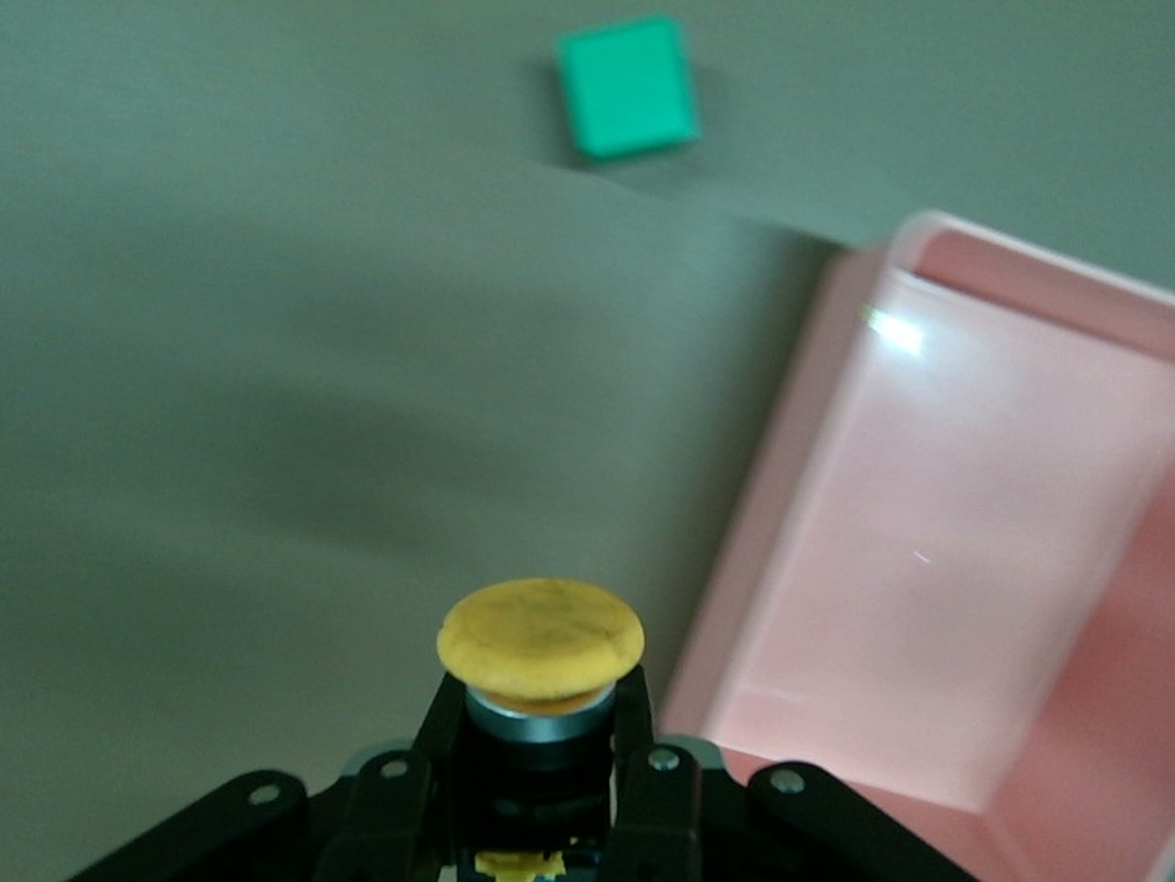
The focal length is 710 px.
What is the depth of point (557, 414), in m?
0.384
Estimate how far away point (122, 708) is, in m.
0.423
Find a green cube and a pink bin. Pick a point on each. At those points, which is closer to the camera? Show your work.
Green cube: at (626, 72), depth ~ 29.7 cm
Pink bin: at (937, 616), depth ~ 41.6 cm
Compare the depths: 29.7 < 41.6
Answer: green cube
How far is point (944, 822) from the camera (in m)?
0.427
